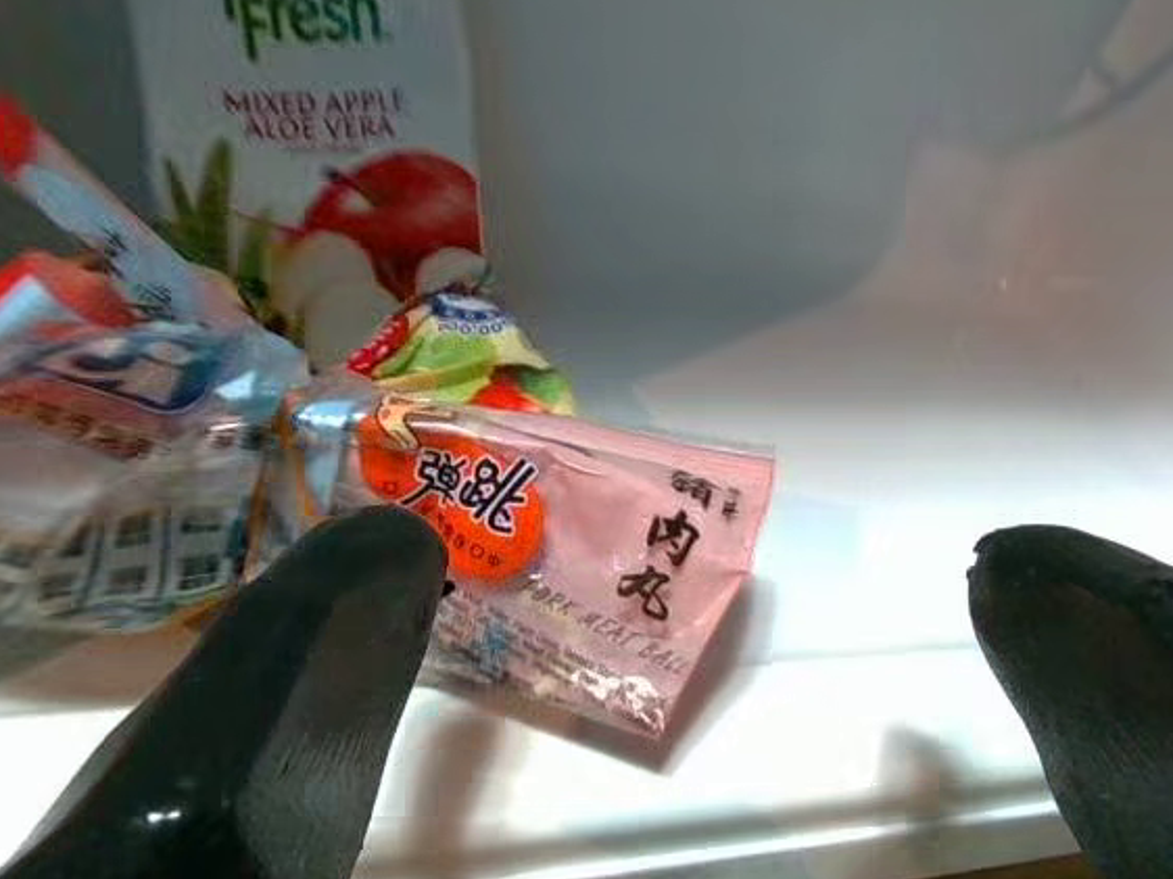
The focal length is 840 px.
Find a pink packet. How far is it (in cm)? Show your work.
Location: (600, 543)
Edge pixels: (487, 681), (539, 414)
Span in the image = sqrt((539 - 487)**2 + (681 - 414)**2) = 272 px
True span ~ 4.4 cm
Distance from the camera = focal length * true span / span in the image = 840 * 4.4 / 272 = 13.6 cm
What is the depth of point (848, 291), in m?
0.286
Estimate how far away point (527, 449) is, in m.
0.130
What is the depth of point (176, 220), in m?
0.172
